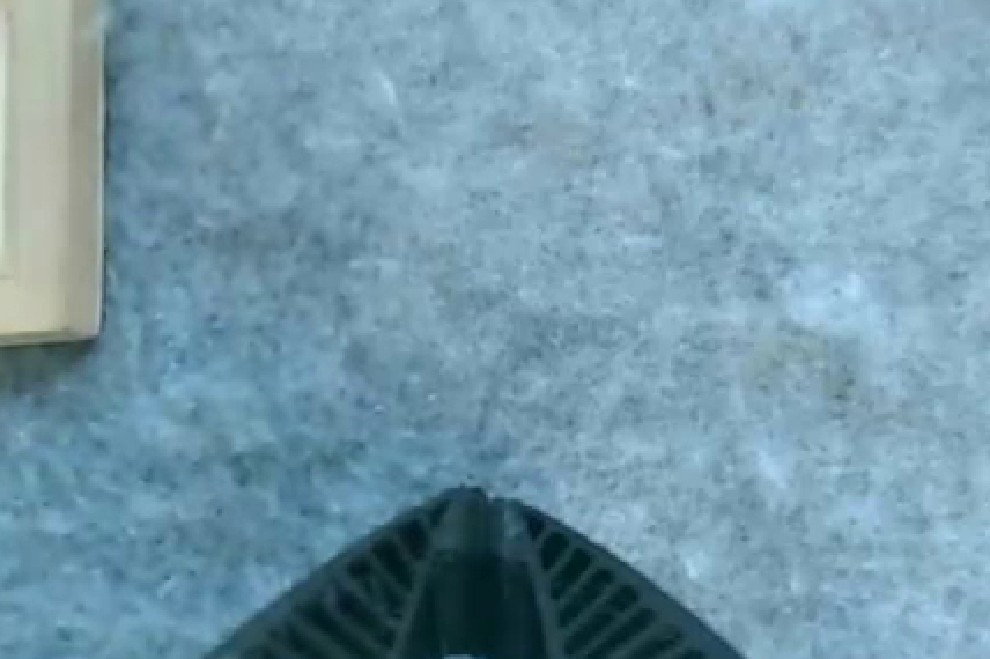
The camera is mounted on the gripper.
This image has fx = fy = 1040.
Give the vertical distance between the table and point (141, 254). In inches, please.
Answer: Its height is 0.0 inches.
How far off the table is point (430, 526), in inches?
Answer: It's 0.7 inches up.
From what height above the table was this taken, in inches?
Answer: The camera is at 5.3 inches.
